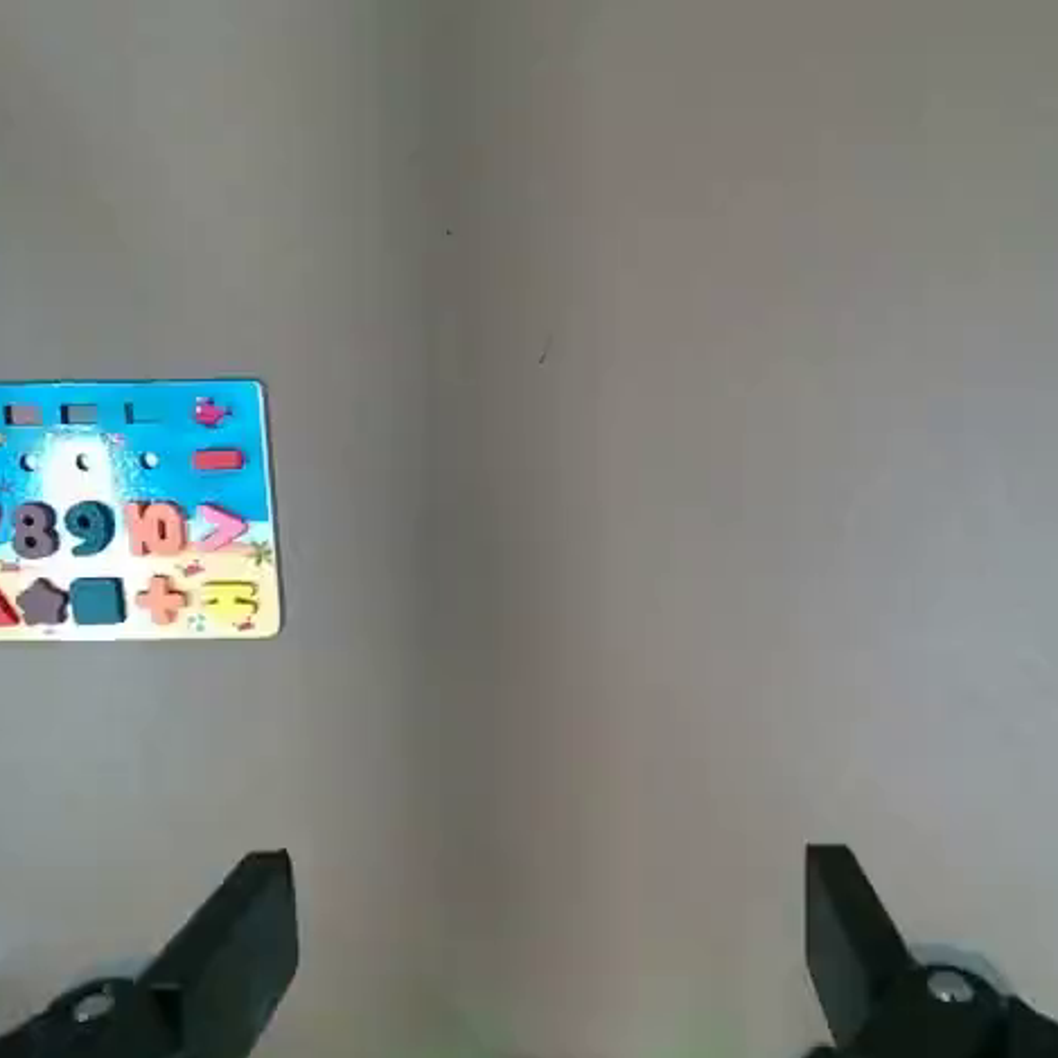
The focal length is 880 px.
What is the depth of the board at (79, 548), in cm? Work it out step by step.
True span ≈ 18.1 cm
Edges: (77, 382), (81, 639)
Span in the image = √((81 - 77)² + (639 - 382)²) = 257 px
Depth = focal length · true span / span in the image = 880 · 18.1 / 257 = 62.0 cm
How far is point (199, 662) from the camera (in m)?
0.623
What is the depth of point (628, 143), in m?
0.563
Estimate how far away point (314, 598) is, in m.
0.615
